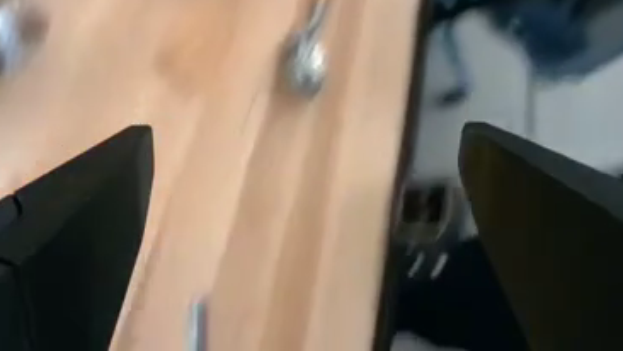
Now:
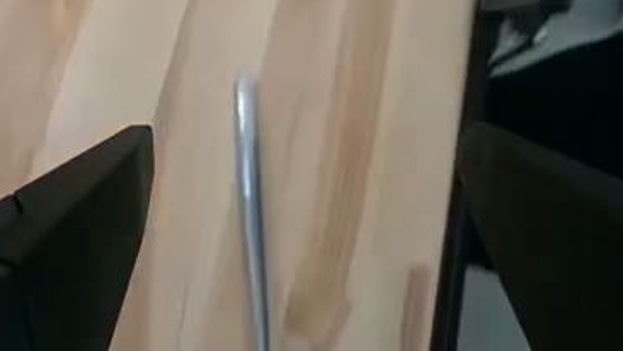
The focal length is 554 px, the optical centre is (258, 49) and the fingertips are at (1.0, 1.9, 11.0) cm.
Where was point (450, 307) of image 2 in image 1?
out of view
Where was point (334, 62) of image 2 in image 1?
[273, 278]
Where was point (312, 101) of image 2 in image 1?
[251, 320]
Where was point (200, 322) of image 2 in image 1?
out of view
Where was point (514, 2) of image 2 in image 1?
[421, 232]
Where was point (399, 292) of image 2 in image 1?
out of view
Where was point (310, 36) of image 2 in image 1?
[255, 257]
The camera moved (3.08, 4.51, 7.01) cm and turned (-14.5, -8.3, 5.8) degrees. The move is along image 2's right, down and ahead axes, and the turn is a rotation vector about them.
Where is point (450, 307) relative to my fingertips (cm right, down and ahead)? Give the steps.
Same point in image 1: out of view, so can't triangulate
Depth: about 31.2 cm
Right of the camera: about 10.9 cm
Down from the camera: about 14.7 cm
Offset = (right, down, depth) - fingertips = (10.9, 14.7, 31.2) - (1.0, 1.9, 11.0) = (9.9, 12.8, 20.2) cm
Would the fingertips close on that exact spot? no
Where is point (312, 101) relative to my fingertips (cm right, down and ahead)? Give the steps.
Same point in image 1: (251, 320)
Lens distortion: small
With the camera's turn undone = (251, 320) rotated by (14.5, 8.3, -5.8) degrees = (348, 160)
Parallax in y = 160 - 101 = 59 px
Pixels from centre = 160 - 49 = 111 px
Depth = (focal length * move down - pixels from centre * move ahead) / parallax = (554 * 4.51 - 111 * 7.01) / 59 = (2498.54 - 778.11) / 59 = 1720.43 / 59 = 29.2 cm
Right of the camera = (x - centre x) * depth / focal length = (312 - 258) * 29.2 / 554 = 2.8 cm
Down from the camera = (y - centre y) * depth / focal length = (101 - 49) * 29.2 / 554 = 2.7 cm
Offset = (right, down, depth) - fingertips = (2.8, 2.7, 29.2) - (1.0, 1.9, 11.0) = (1.8, 0.8, 18.2) cm
Would the fingertips close on that exact spot? no
